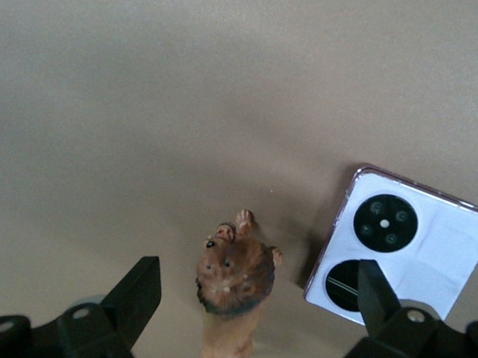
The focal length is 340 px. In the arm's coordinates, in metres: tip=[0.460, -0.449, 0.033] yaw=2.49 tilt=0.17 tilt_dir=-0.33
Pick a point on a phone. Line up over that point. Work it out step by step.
Phone: at (400, 245)
Going straight down, the gripper lands at: (260, 280)
Error right in the picture ≈ 0.068 m
Error up in the picture ≈ 0.013 m
Picture right, in the arm's axes = (cos(yaw), sin(yaw)) = (cos(2.49), sin(2.49)) = (-0.795, 0.606)
Picture up, in the arm's axes = (-sin(yaw), cos(yaw)) = (-0.606, -0.795)
Move = error right * picture right + error up * picture up = 0.068 * (-0.795, 0.606) + 0.013 * (-0.606, -0.795) = (-0.062, 0.031) m
Goal = tip + move = (0.460, -0.449) + (-0.062, 0.031) = (0.398, -0.418) m
Length of the move = sqrt((-0.062)^2 + 0.031^2) = 0.069 m
Lined up before the move (within 0.02 m)? 0.069 >= 0.02, so no
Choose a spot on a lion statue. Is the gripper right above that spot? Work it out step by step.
Lion statue: at (234, 274)
Going straight down, the gripper lands at: (260, 280)
Error right in the picture ≈ -0.002 m
Error up in the picture ≈ 0.020 m
Picture right, in the arm's axes = (cos(yaw), sin(yaw)) = (cos(2.49), sin(2.49)) = (-0.795, 0.606)
Picture up, in the arm's axes = (-sin(yaw), cos(yaw)) = (-0.606, -0.795)
Move = error right * picture right + error up * picture up = -0.002 * (-0.795, 0.606) + 0.020 * (-0.606, -0.795) = (-0.011, -0.017) m
Goal = tip + move = (0.460, -0.449) + (-0.011, -0.017) = (0.449, -0.466) m
Length of the move = sqrt((-0.011)^2 + (-0.017)^2) = 0.02025 m
Lined up (within 0.02 m)? 0.02025 >= 0.02, so no
